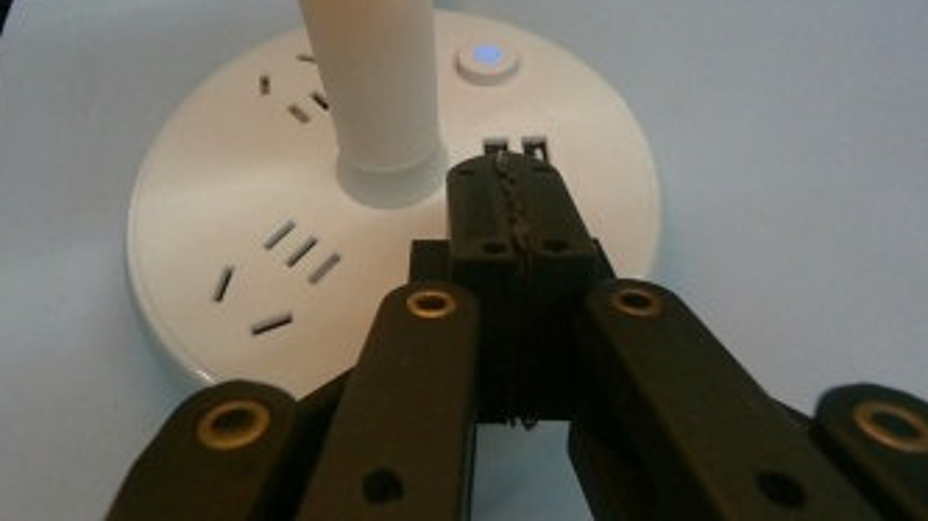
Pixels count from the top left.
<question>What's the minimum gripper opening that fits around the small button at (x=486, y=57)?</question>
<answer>I'd say 1.4 centimetres.</answer>
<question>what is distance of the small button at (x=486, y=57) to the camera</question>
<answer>It's about 15.1 centimetres away.</answer>
